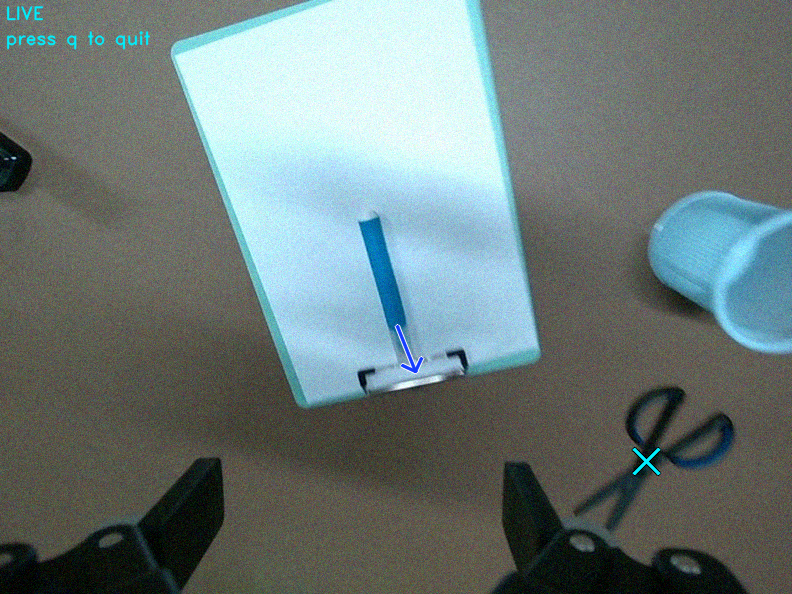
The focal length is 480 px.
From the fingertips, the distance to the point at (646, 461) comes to 37.4 centimeters.
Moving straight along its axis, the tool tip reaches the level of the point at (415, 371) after 25.1 centimeters.
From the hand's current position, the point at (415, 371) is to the right.
